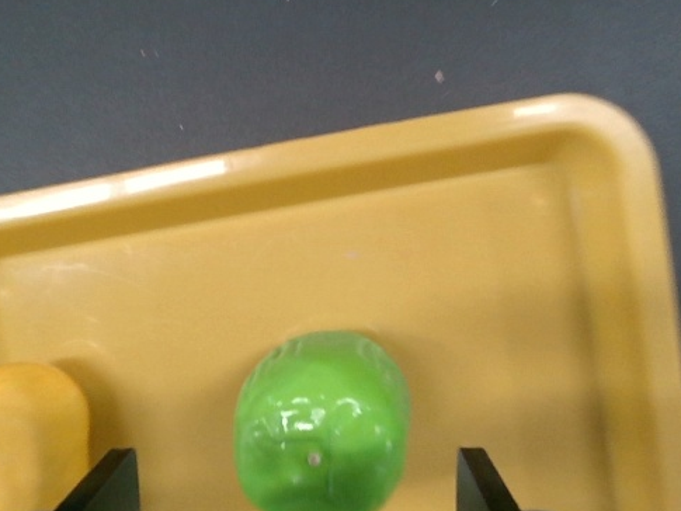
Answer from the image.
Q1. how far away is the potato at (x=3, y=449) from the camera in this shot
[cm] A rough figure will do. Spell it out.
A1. Nineteen centimetres

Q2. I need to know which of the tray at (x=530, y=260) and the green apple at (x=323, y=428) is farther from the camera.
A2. The tray

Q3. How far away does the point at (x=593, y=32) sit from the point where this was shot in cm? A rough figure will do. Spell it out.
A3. Twenty-five centimetres

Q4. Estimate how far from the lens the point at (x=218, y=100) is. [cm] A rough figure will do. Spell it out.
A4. Twenty-five centimetres

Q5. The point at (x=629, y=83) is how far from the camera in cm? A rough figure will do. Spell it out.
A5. Twenty-five centimetres

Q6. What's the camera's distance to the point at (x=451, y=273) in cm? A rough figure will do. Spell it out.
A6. Twenty-five centimetres

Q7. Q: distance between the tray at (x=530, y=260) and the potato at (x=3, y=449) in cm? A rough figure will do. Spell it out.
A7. Twenty-three centimetres

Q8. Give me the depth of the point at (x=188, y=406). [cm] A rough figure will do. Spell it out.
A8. Twenty-five centimetres

